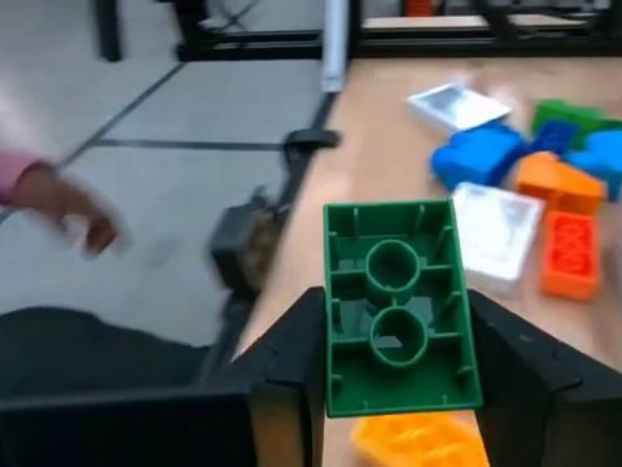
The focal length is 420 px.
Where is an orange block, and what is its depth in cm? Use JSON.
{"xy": [570, 266], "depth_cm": 26.5}
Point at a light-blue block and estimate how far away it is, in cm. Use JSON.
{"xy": [476, 160], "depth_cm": 34.4}
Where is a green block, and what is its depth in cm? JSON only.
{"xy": [401, 348], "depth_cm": 9.2}
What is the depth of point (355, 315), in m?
0.096
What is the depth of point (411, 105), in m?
0.467
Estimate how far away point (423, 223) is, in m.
0.104
